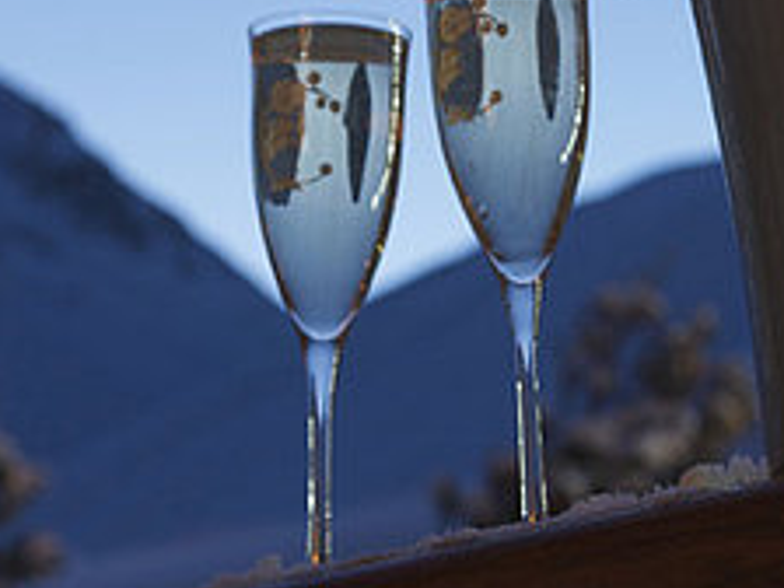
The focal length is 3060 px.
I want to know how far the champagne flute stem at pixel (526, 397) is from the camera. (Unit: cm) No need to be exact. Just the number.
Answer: 93
